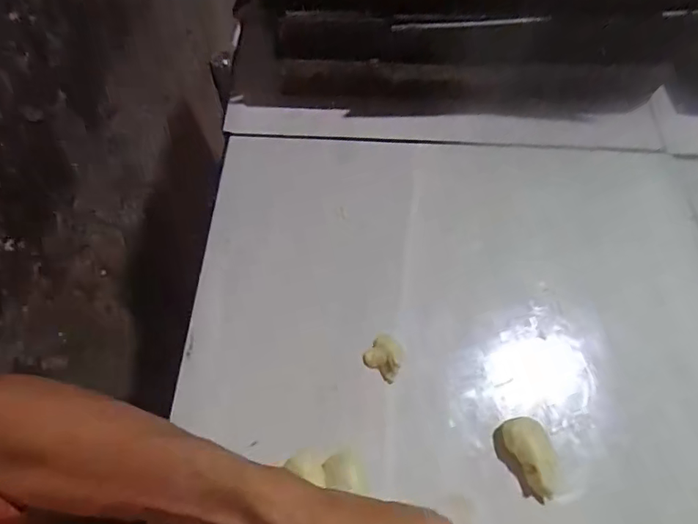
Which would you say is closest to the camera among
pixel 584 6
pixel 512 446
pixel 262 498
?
pixel 262 498

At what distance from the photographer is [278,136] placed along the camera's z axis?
551mm

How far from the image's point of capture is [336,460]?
38.3 cm

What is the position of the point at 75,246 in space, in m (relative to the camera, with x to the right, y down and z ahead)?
(-0.254, -0.014, 0.454)

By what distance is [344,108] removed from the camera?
22.11 inches

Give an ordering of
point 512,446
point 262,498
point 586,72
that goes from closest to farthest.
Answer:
point 262,498, point 512,446, point 586,72

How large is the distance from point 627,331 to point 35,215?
1.744 ft

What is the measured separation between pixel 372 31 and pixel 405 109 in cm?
10.2

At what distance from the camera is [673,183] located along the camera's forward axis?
20.13 inches

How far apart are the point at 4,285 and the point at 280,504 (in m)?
0.357

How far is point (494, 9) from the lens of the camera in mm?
467

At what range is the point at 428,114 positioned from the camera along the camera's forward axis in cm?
56.8

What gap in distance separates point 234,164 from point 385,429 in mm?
324

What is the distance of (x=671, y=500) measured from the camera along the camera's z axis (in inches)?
16.04

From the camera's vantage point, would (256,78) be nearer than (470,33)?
No

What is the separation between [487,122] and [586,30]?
131 millimetres

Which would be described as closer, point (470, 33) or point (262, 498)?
point (262, 498)

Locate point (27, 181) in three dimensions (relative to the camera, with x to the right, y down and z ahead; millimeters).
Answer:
(-265, -66, 401)

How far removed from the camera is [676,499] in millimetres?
407

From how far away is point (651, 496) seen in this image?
0.410m

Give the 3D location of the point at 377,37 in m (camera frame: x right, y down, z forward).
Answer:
(0.029, -0.227, 0.493)

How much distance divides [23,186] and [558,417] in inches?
19.45

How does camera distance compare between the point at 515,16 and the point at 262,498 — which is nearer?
the point at 262,498
